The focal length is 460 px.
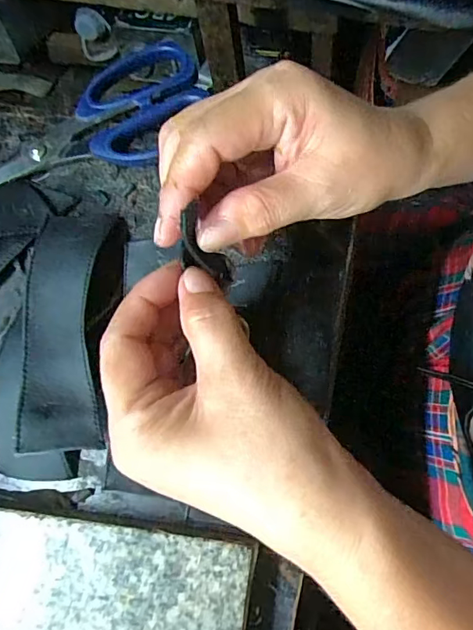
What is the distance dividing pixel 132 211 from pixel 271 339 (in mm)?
116

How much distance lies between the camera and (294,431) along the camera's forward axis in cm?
16.0

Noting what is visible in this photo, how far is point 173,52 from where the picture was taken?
11.64 inches

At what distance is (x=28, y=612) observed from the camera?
226mm

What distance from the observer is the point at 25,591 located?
8.99 inches

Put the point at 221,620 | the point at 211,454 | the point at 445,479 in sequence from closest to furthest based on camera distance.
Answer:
the point at 211,454 < the point at 221,620 < the point at 445,479

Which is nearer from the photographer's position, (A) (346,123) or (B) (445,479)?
(A) (346,123)

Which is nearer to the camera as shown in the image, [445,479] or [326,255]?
[326,255]

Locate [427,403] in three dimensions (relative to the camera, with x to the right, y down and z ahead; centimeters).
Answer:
(14.4, 6.5, 33.2)

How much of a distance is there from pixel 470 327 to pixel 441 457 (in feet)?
0.327

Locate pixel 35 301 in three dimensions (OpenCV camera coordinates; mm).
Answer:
(-104, -8, 256)

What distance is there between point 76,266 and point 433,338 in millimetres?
246

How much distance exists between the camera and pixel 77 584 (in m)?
0.226

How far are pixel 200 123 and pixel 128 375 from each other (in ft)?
0.315

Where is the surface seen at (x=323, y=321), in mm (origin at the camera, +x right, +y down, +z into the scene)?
(49, 3, 250)

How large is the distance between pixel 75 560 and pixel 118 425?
101 millimetres

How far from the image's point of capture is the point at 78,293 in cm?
25.5

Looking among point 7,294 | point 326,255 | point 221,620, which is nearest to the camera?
point 221,620

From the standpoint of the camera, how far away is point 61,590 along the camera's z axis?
8.89 inches

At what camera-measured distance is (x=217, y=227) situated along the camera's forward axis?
184mm

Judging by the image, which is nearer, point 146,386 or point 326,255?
point 146,386

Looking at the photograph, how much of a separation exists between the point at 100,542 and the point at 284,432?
123 millimetres

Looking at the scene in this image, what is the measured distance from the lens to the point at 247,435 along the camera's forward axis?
15.9cm
